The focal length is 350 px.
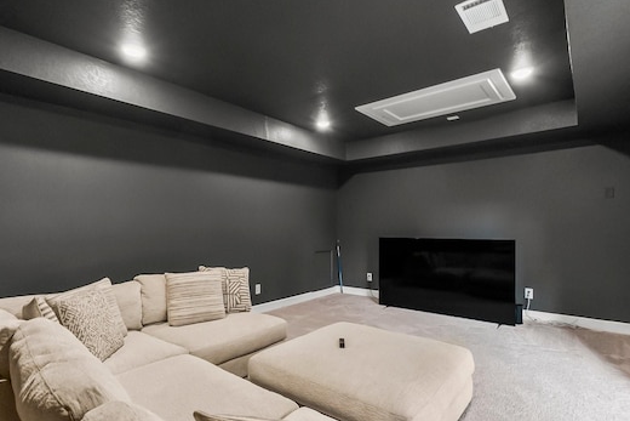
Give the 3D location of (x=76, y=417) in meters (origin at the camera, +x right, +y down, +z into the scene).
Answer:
(-0.58, 0.50, 0.84)

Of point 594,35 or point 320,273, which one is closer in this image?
point 594,35

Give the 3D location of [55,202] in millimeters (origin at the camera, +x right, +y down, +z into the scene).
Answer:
(-2297, -74, 3078)

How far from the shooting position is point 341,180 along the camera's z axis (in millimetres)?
6461

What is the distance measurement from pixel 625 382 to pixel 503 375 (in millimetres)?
853

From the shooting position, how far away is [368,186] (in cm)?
612

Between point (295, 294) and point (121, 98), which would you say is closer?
point (121, 98)

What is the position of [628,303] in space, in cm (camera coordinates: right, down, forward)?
(349, 104, 396)

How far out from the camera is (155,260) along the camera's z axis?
3.77m

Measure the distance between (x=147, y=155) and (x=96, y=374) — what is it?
317 cm

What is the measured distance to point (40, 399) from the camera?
87cm

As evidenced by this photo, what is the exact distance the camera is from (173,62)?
291 cm

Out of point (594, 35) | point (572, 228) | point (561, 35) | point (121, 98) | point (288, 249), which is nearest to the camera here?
point (594, 35)

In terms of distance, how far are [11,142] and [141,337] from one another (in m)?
1.97

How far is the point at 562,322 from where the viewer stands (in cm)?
430

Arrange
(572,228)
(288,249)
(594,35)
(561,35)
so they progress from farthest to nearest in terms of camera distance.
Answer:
(288,249), (572,228), (561,35), (594,35)

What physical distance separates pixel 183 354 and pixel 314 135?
11.9 feet

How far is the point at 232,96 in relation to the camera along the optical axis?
3.70 metres

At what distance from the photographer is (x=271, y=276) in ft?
16.5

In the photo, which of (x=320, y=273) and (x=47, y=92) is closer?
(x=47, y=92)

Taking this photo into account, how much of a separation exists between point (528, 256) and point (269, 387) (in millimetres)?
3996

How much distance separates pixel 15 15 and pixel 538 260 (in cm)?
562

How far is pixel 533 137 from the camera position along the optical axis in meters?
4.31
